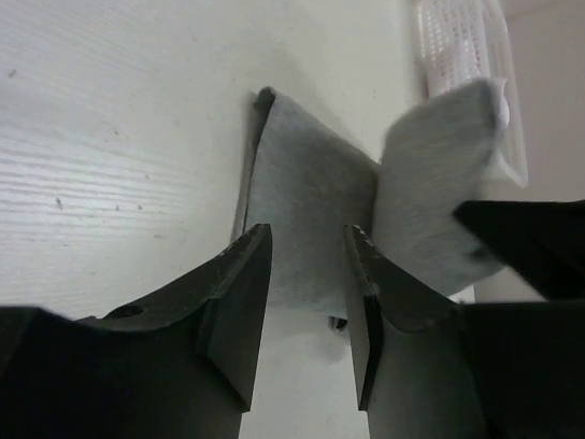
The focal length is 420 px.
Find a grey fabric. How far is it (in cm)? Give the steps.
Position in the image: (312, 186)
Endpoints: (300, 308), (318, 121)
Size in the image = sqrt((318 - 300)**2 + (308 - 121)**2) = 188 px
Physical size ~ 16.3 cm
Distance = focal length * physical size / size in the image = 420 * 16.3 / 188 = 36.4 cm
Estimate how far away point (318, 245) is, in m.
0.362
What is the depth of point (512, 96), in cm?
78.3
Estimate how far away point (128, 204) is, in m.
0.235
